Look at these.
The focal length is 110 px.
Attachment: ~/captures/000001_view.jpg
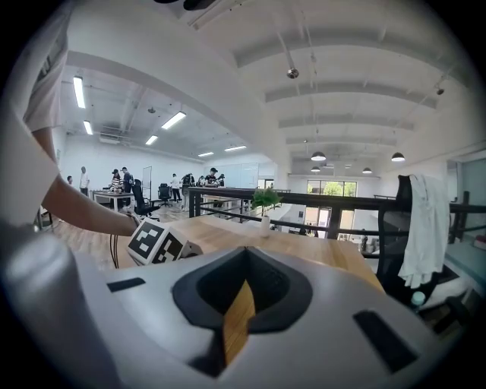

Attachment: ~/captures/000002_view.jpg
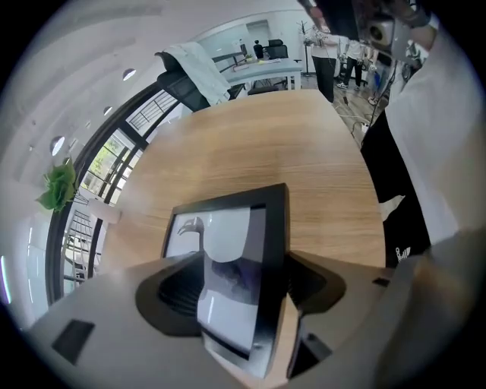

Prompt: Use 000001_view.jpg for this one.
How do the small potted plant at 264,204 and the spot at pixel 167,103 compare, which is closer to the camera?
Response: The small potted plant at 264,204.

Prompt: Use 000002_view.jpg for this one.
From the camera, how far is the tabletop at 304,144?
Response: 0.20 m.

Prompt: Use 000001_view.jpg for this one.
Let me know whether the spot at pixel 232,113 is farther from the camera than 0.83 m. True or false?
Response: True.

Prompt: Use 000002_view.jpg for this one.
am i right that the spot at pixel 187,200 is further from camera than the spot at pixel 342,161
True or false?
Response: True.

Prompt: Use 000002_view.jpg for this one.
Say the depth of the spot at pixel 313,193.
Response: 0.16 m.

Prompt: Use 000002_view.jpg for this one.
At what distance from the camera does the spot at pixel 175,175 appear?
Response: 0.27 m.

